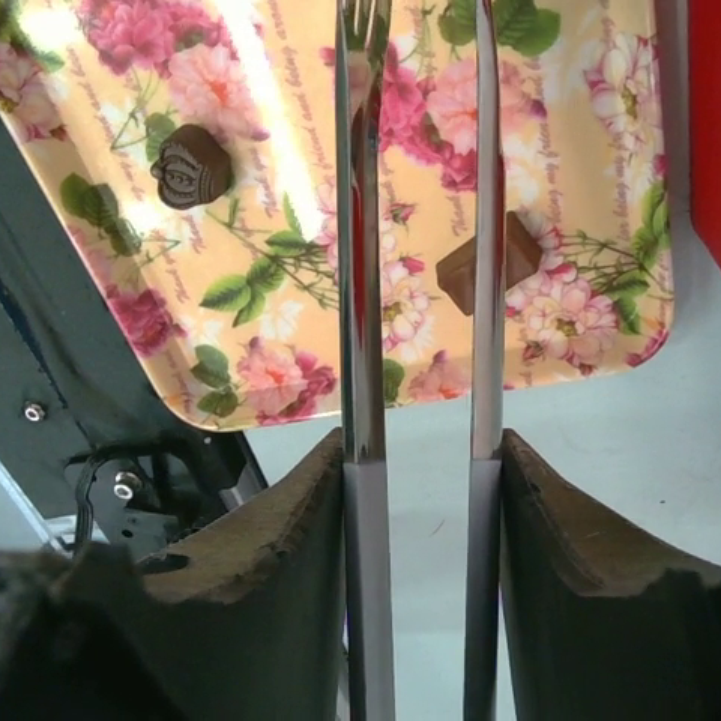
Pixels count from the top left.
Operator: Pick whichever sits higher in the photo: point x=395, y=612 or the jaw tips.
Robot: the jaw tips
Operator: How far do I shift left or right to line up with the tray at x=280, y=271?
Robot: 56 mm to the left
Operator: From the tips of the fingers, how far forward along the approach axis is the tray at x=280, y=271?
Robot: roughly 109 mm
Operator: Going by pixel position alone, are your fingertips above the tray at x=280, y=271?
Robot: no
